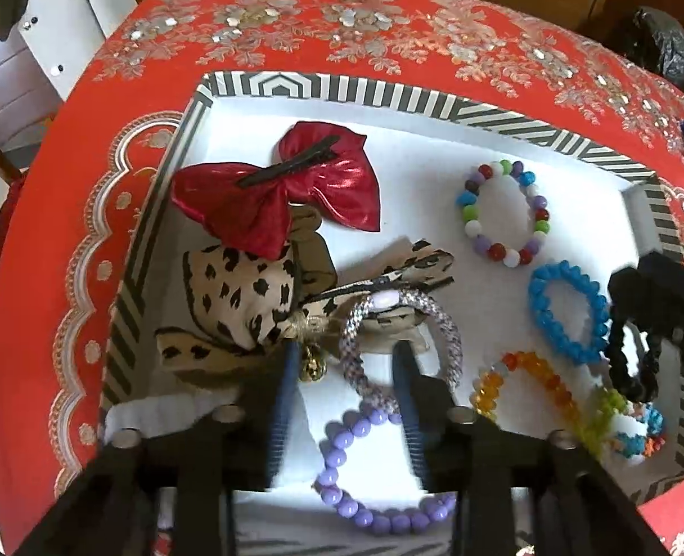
Measured from the camera, pixel (448,545) is 0.110m away.
The camera sees pixel (76,438) at a depth of 0.127m.
The distance from the camera to pixel (382,402) comes out to 0.140m.
Measured in 3D, the distance from pixel (224,243) to pixel (296,505) is 0.116m.
The Euclidean distance from pixel (76,438) to pixel (448,545) measures 0.187m.
The direct distance between pixel (505,428) and pixel (382,402) works out to 0.068m.
Between pixel (224,243) and pixel (505,428), the one more in the foreground is pixel (224,243).
